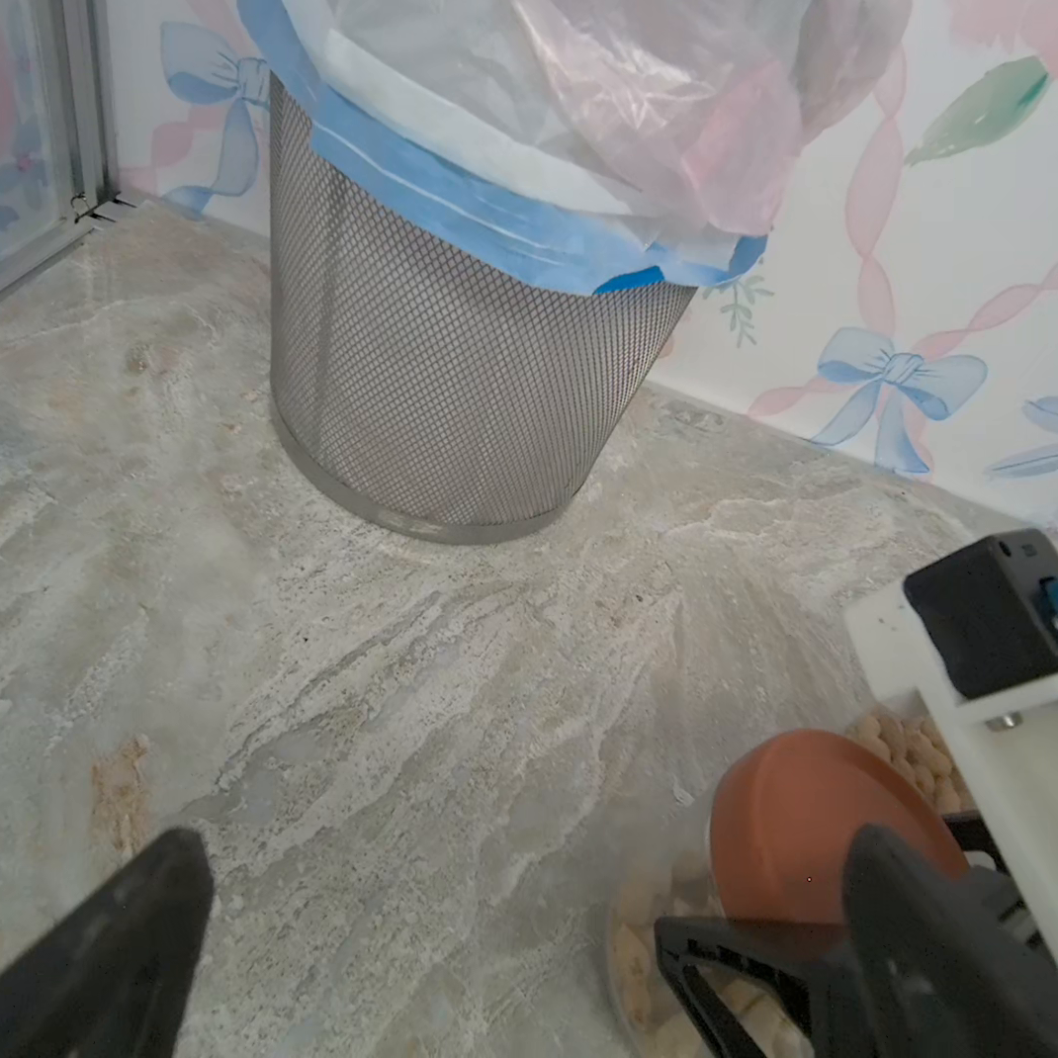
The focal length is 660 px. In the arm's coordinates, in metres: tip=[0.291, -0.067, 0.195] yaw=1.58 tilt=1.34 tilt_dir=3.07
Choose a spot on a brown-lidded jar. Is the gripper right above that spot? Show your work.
Brown-lidded jar: at (810, 822)
Spot straight below the gripper: below the picture
Error right in the picture ≈ 0.115 m
Error up in the picture ≈ 0.049 m
Picture right, in the arm's axes = (cos(yaw), sin(yaw)) = (cos(1.58), sin(1.58)) = (-0.009, 1.000)
Picture up, in the arm's axes = (-sin(yaw), cos(yaw)) = (-1.000, -0.009)
Move = error right · picture right + error up · picture up = 0.115 · (-0.009, 1.000) + 0.049 · (-1.000, -0.009) = (-0.050, 0.115) m
New position = tip + move = (0.291, -0.067) + (-0.050, 0.115) = (0.241, 0.048) m
Length of the move = √((-0.050)² + 0.115²) = 0.125 m
Lined up (within 0.02 m)? 0.125 ≥ 0.02, so no
